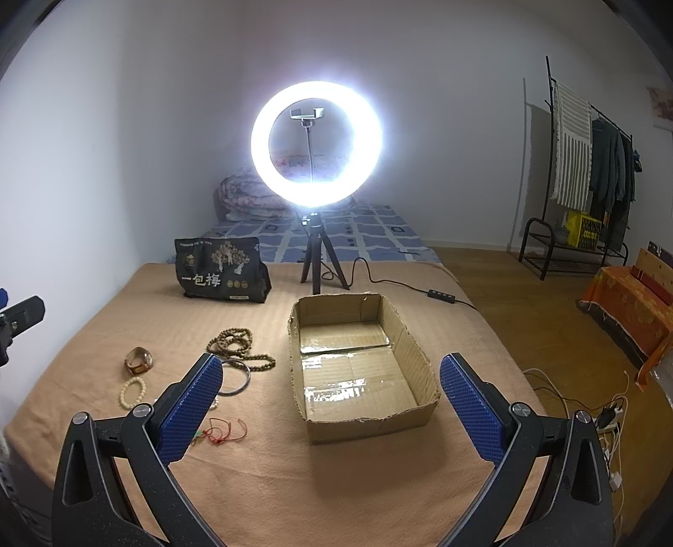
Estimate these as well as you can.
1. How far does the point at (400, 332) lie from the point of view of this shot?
Its depth is about 40.2 cm.
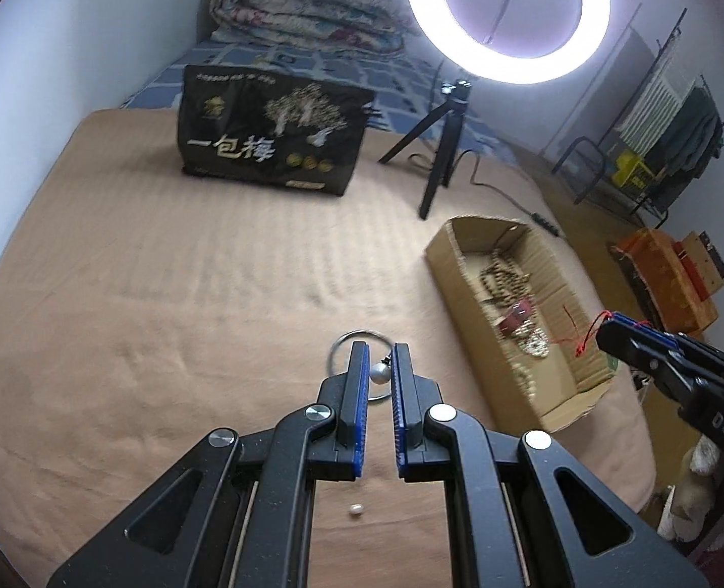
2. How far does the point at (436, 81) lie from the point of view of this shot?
Its depth is about 100.1 cm.
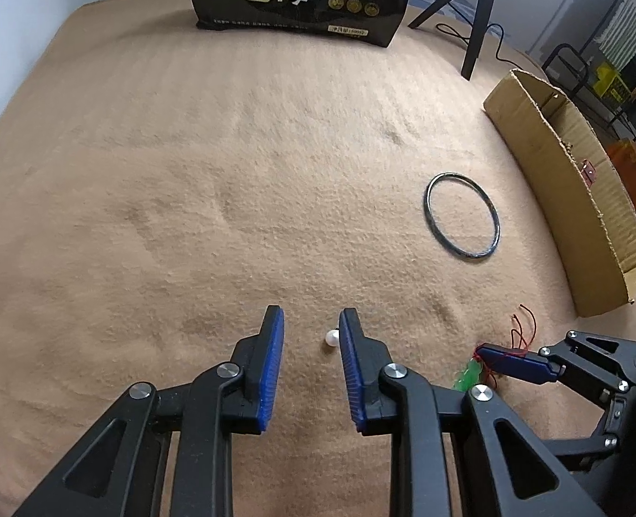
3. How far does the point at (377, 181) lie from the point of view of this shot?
Its depth is about 18.7 cm.
